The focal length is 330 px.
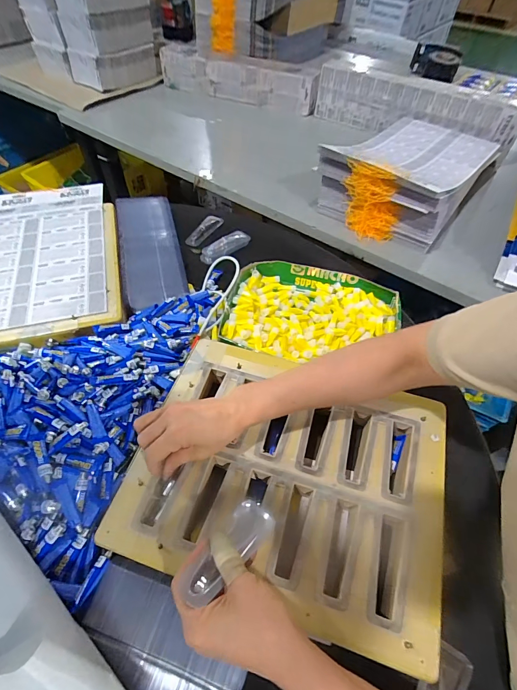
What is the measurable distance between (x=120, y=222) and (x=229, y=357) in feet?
1.354

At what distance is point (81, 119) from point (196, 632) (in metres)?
1.332

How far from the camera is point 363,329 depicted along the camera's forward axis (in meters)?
0.543

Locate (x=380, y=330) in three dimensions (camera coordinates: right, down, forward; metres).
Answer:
(0.190, -0.015, 0.542)

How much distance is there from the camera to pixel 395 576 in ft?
1.028

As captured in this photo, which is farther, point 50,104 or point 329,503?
point 50,104

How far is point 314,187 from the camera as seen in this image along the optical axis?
79.2 centimetres

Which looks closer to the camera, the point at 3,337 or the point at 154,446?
the point at 154,446

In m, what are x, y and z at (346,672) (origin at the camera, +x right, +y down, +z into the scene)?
(0.065, 0.242, 0.213)

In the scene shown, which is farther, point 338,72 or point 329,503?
point 338,72

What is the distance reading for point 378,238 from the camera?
28.25 inches

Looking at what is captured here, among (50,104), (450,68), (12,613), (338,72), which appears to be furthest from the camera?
(450,68)

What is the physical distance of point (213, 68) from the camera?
3.798 ft

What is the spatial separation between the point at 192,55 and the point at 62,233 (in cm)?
89.1

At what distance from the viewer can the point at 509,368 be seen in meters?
0.276

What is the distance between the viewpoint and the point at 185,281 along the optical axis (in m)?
0.593

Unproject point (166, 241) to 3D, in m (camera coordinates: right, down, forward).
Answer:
(-0.178, -0.187, 0.655)

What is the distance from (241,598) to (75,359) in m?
0.382

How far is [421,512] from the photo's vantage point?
1.120ft

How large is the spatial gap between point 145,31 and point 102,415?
146.5 cm

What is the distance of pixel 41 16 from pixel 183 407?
1550mm

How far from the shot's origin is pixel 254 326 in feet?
1.694

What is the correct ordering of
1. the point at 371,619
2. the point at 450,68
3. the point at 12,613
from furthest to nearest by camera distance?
the point at 450,68 → the point at 371,619 → the point at 12,613
